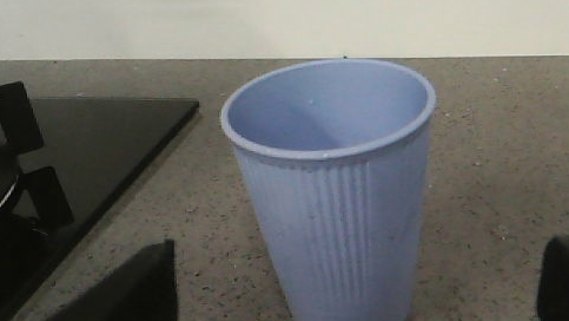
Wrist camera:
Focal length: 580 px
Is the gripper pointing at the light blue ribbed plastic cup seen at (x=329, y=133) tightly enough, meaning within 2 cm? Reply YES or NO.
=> NO
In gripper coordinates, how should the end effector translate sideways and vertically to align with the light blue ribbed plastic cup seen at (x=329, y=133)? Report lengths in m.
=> 0.014 m left, then 0.027 m down.
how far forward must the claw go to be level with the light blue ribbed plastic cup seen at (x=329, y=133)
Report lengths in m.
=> Roughly 0.150 m.
